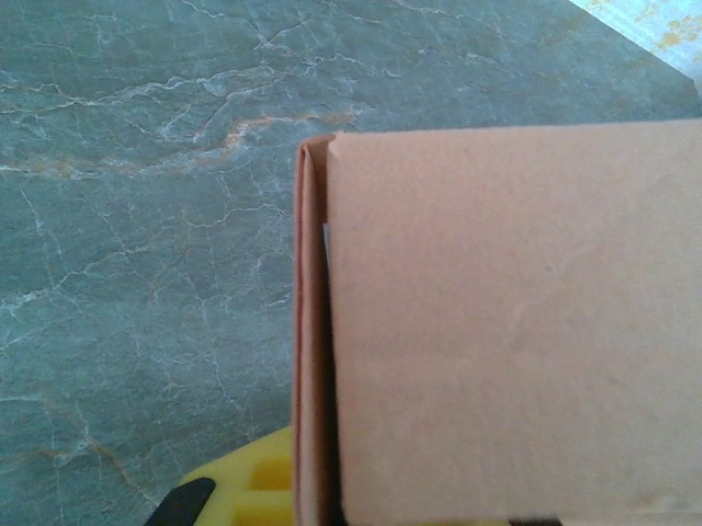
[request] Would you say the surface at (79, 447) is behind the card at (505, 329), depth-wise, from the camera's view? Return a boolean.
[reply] true
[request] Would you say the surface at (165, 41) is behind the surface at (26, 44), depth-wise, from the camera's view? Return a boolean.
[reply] true
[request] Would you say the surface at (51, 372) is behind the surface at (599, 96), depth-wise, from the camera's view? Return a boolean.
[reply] false
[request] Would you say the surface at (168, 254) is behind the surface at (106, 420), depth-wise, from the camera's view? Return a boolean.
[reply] true
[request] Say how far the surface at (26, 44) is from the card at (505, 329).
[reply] 21.5 centimetres
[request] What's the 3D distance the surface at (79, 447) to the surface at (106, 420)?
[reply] 1.1 centimetres
